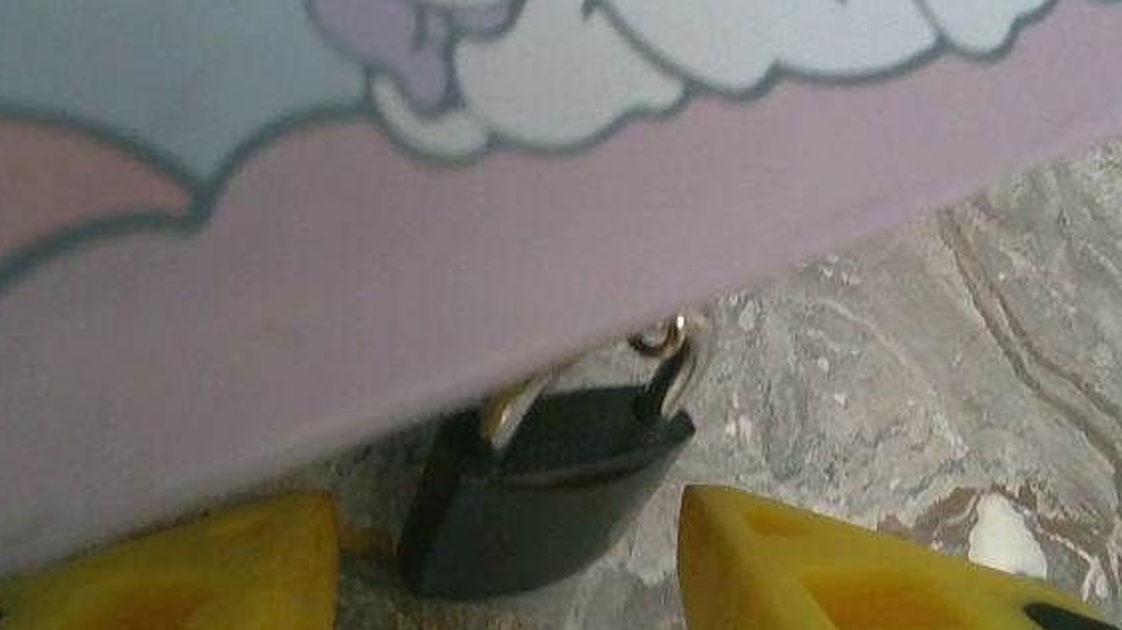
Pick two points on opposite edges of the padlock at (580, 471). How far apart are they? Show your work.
Physical span ≈ 3.9 cm
Edge pixels: (402, 536), (694, 431)
Apparent span = √((694 - 402)² + (536 - 431)²) = 310 px
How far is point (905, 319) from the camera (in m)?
0.150
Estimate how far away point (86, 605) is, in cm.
6.7
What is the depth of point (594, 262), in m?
0.040
